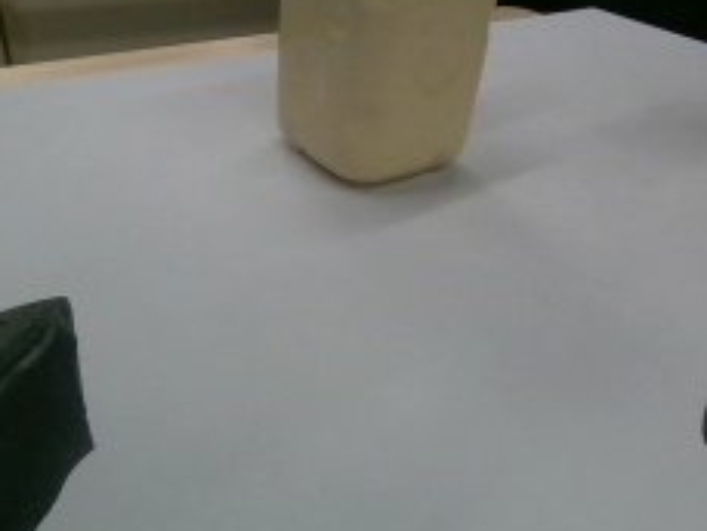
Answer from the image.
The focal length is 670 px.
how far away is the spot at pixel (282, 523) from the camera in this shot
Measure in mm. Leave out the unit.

172

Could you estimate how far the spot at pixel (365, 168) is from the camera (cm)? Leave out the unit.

31.8

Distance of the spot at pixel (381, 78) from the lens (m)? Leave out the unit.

0.293

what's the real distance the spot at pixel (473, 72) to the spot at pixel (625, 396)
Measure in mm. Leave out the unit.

170

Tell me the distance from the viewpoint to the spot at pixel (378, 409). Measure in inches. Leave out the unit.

8.2

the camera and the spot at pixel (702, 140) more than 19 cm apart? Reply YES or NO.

YES

